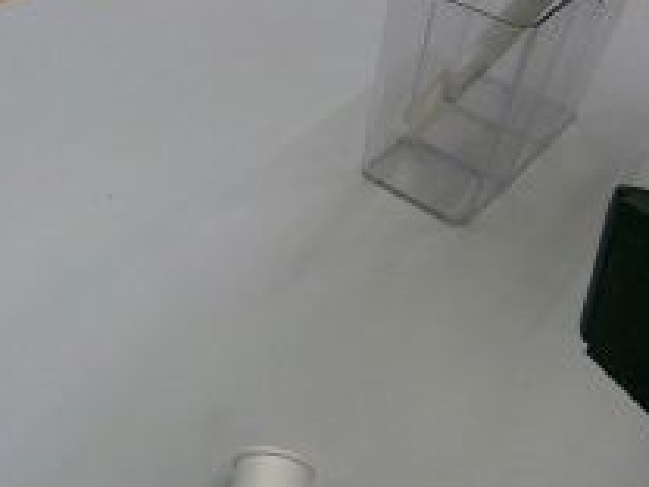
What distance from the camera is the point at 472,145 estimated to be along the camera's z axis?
302 millimetres

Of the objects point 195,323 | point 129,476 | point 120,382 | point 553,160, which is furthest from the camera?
point 553,160

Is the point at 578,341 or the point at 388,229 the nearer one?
the point at 578,341

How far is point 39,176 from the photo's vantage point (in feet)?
1.081

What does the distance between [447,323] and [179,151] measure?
0.534 feet

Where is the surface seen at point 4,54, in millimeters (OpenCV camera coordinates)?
(-202, -120, 404)

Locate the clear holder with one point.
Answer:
(497,63)

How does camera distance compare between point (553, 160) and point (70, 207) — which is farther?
point (553, 160)

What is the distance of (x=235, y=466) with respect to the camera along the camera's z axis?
216mm

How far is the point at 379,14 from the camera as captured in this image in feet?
1.549

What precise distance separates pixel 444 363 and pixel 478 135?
0.097 m

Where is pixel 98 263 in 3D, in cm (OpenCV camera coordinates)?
(-10.1, 0.9, 29.3)

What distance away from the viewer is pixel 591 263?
31.6 centimetres

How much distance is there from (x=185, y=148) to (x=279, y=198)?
0.062 m

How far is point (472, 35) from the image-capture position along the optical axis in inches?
10.60

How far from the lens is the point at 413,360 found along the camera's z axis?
27.3cm

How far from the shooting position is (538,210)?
343 millimetres

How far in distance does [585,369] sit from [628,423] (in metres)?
0.024
